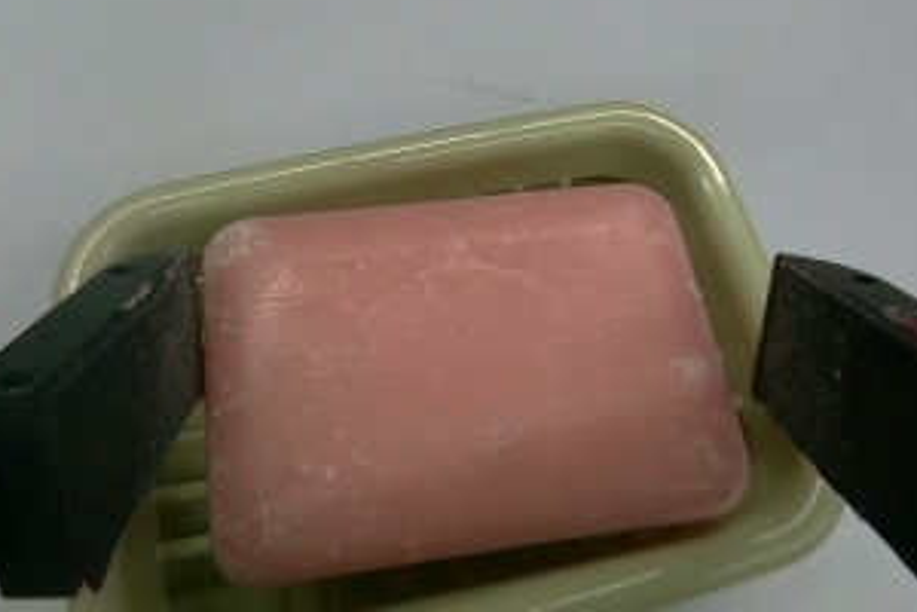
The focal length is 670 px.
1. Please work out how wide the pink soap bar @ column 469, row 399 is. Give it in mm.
It's about 51 mm across.
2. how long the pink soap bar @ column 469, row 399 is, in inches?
Estimated 2.9 in.
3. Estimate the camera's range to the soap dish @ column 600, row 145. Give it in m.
It's 0.126 m away.
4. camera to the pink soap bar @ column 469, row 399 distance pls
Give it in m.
The pink soap bar @ column 469, row 399 sits about 0.092 m away.
